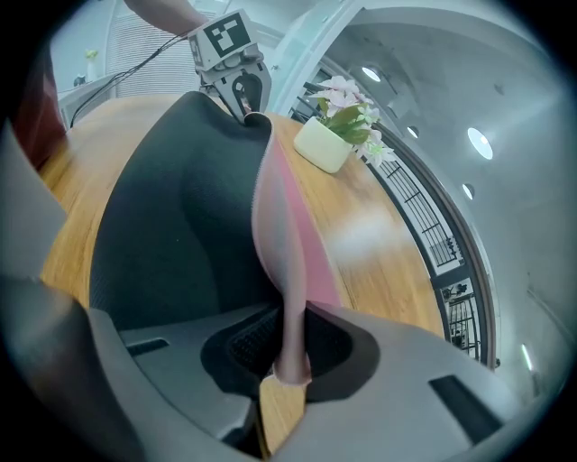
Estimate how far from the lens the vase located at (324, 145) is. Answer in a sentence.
The vase located at (324, 145) sits 241 millimeters from the camera.
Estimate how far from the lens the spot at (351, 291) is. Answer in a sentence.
The spot at (351, 291) sits 158 millimeters from the camera.
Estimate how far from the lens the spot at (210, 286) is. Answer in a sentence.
The spot at (210, 286) sits 100 millimeters from the camera.
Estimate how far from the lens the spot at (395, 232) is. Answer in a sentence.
The spot at (395, 232) sits 337 millimeters from the camera.
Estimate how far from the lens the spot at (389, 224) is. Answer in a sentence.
The spot at (389, 224) sits 337 millimeters from the camera.
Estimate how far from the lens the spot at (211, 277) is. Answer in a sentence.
The spot at (211, 277) sits 103 millimeters from the camera.
